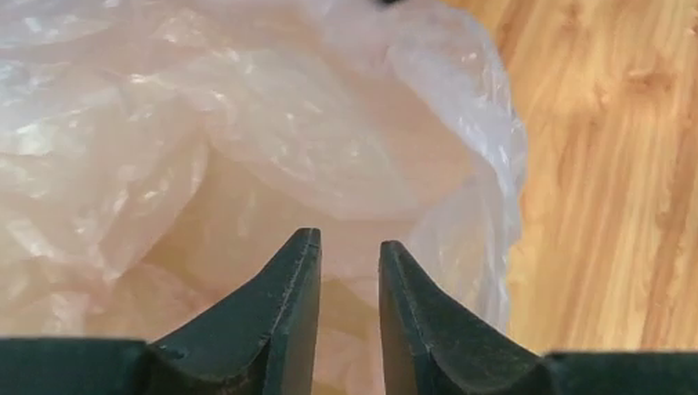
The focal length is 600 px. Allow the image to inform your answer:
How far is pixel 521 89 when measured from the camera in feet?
1.843

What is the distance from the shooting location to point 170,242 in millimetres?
312

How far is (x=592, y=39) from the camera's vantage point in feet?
1.906

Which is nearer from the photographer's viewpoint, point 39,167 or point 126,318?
point 39,167

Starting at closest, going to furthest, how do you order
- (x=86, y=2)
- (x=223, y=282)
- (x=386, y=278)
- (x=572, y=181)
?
(x=386, y=278)
(x=86, y=2)
(x=223, y=282)
(x=572, y=181)

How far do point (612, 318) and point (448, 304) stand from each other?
0.419 metres

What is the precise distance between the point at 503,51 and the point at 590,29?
0.093 metres

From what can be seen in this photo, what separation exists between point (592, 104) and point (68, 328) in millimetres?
472

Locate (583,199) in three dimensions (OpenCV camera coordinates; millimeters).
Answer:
(201, 2, 509)

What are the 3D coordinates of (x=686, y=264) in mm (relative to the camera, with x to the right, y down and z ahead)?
(272, 54, 480)

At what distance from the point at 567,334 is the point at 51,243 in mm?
372

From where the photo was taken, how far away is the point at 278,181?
0.859 ft

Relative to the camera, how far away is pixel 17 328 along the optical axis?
0.858ft

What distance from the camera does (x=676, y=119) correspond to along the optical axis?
537 mm

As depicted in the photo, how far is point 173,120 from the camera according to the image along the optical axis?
256mm

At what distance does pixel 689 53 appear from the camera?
1.862 feet

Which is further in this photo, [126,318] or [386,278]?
[126,318]

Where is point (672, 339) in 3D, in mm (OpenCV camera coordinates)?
(247, 108, 456)

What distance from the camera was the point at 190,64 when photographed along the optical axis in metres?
0.246

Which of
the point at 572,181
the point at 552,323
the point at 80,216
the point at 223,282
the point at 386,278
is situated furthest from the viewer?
the point at 572,181

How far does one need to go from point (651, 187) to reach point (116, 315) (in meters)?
0.437

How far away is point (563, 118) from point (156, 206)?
0.400 m

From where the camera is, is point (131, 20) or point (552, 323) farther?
point (552, 323)
